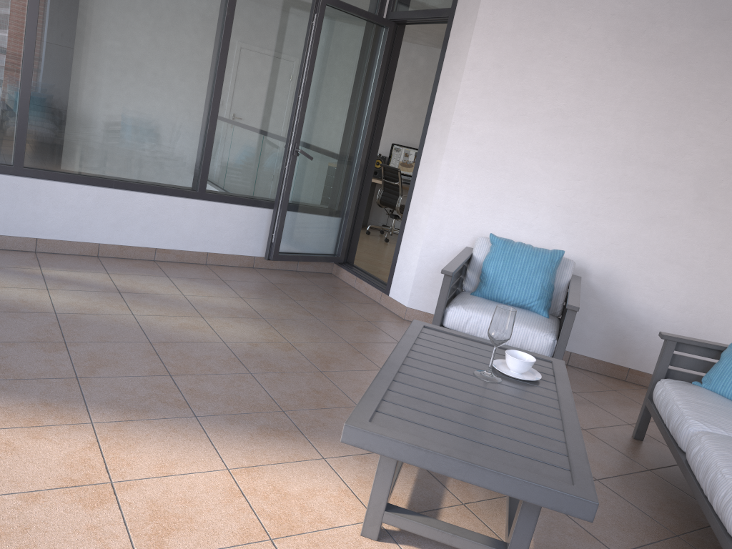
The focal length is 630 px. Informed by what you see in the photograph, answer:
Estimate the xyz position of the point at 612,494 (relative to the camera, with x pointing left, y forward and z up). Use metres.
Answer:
(-1.07, 2.75, -0.95)

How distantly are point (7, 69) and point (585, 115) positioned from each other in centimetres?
372

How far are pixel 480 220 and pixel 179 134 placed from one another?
2.28 metres

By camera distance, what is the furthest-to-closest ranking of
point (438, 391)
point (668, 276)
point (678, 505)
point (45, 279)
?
point (668, 276)
point (45, 279)
point (678, 505)
point (438, 391)

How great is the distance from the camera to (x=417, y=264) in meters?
4.61

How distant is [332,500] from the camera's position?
2252mm

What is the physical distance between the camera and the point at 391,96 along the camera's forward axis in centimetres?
922

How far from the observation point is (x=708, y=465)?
2.39 metres

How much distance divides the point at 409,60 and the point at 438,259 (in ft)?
17.7

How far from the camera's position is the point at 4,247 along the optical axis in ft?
13.9

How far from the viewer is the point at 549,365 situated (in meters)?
2.77

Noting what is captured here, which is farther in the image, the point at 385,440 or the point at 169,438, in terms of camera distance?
the point at 169,438

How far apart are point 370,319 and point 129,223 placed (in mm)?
1881

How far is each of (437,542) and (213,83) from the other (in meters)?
3.69

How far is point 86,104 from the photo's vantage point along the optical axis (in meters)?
4.28

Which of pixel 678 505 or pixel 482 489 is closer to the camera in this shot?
pixel 482 489

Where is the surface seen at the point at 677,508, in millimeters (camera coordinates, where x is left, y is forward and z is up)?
(-1351, 2752, -1016)

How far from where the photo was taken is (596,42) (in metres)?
4.09

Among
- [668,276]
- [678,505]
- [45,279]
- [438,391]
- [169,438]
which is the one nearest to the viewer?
[438,391]

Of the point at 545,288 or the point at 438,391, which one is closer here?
the point at 438,391

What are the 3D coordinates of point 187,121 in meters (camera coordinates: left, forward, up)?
(1.31, 4.65, 1.13)

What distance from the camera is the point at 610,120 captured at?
13.6 ft

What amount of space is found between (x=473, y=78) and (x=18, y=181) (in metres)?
3.10
